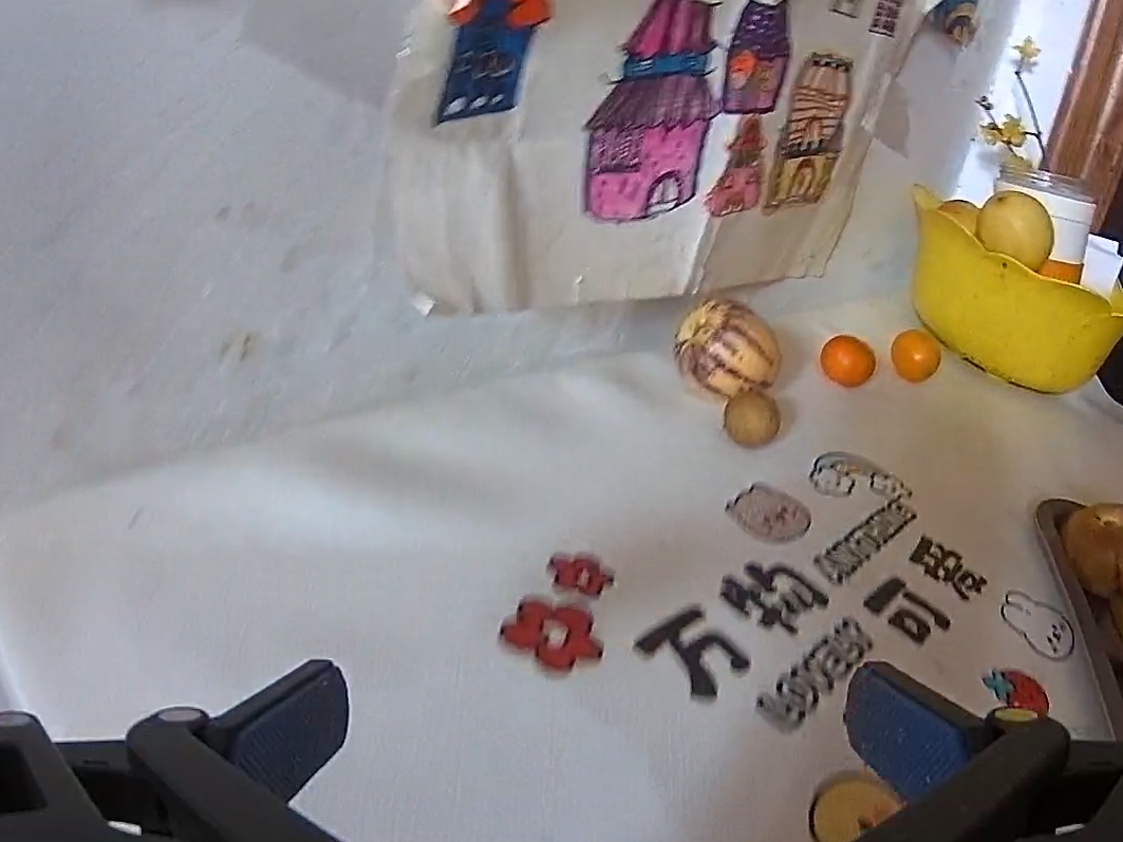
(1) Tell me how wide the striped fruit at (727, 353) is. Use mm. A rough figure will do. Reply in plain English.
Solution: That'd be about 50mm.
(2) need distance the yellow bowl at (1044, 334) to the small tan round fruit at (1014, 224)
Use mm. A rough figure will do. Reply in plain English.
Solution: That's roughly 86mm.
